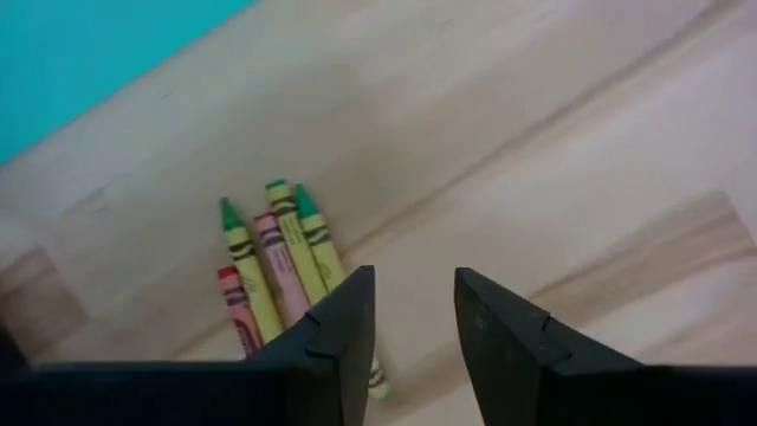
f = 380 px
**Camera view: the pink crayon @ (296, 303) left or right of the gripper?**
left

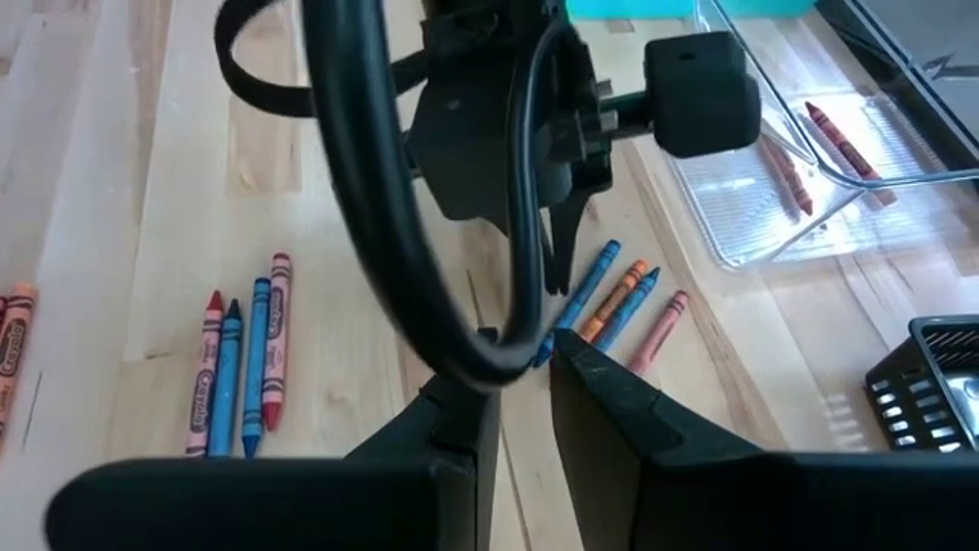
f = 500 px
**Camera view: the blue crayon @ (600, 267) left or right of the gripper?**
right

